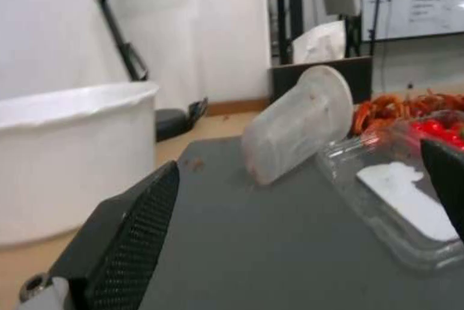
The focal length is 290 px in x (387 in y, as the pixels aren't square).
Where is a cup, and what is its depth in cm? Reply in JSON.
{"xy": [298, 128], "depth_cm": 34.0}
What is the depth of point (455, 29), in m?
2.46
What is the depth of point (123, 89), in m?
0.44
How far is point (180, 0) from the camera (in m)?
0.69
